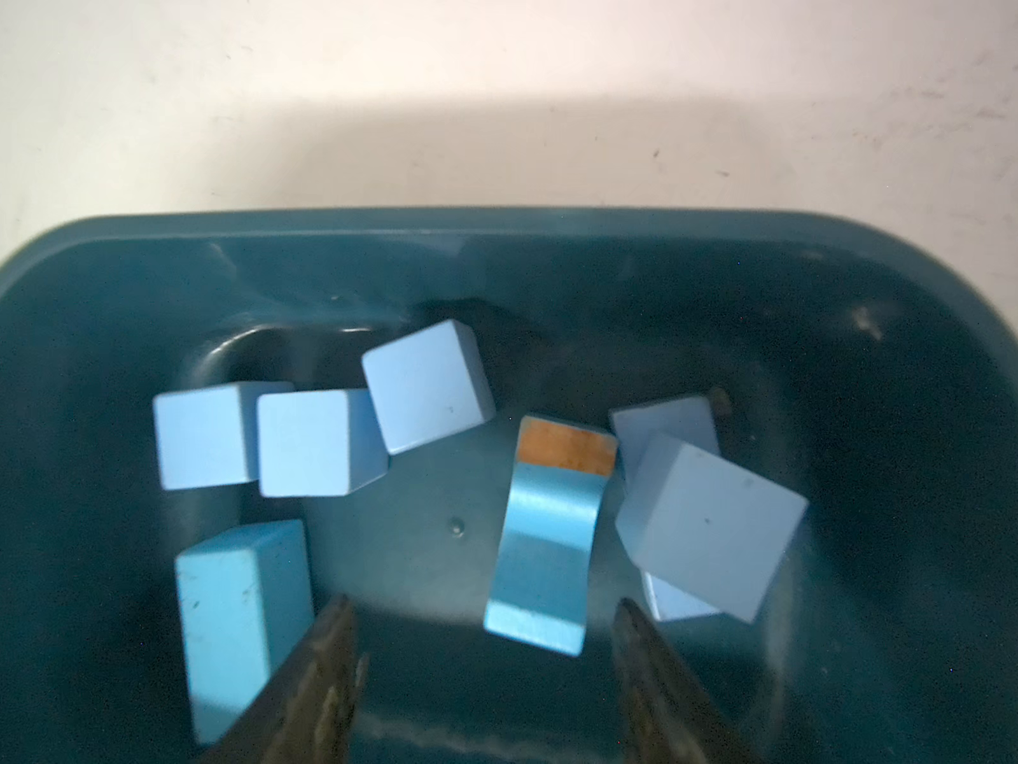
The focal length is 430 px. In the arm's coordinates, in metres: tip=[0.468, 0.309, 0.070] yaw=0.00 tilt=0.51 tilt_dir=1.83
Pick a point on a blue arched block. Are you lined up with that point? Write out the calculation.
Blue arched block: pixel (550, 529)
Spot straight below the gripper: (504, 570)
Offset right in the picture ≈ 0.013 m
Offset up in the picture ≈ 0.011 m
Picture right, in the arm's axes = (cos(yaw), sin(yaw)) = (cos(0.00), sin(0.00)) = (1.000, 0.000)
Picture up, in the arm's axes = (-sin(yaw), cos(yaw)) = (0.000, 1.000)
Move = offset right × picture right + offset up × picture up = 0.013 × (1.000, 0.000) + 0.011 × (0.000, 1.000) = (0.013, 0.011) m
New position = tip + move = (0.468, 0.309) + (0.013, 0.011) = (0.481, 0.320) m
Distance to move = √(0.013² + 0.011²) = 0.017 m
Lined up (within 0.02 m)? 0.017 < 0.02, so yes
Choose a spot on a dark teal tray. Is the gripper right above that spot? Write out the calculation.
Dark teal tray: pixel (470, 225)
Spot straight below the gripper: (504, 570)
Offset right in the picture ≈ -0.003 m
Offset up in the picture ≈ 0.080 m
Picture right, in the arm's axes = (cos(yaw), sin(yaw)) = (cos(0.00), sin(0.00)) = (1.000, 0.000)
Picture up, in the arm's axes = (-sin(yaw), cos(yaw)) = (0.000, 1.000)
Move = offset right × picture right + offset up × picture up = -0.003 × (1.000, 0.000) + 0.080 × (0.000, 1.000) = (-0.003, 0.080) m
New position = tip + move = (0.468, 0.309) + (-0.003, 0.080) = (0.465, 0.389) m
Distance to move = √((-0.003)² + 0.080²) = 0.080 m
Lined up (within 0.02 m)? 0.080 ≥ 0.02, so no
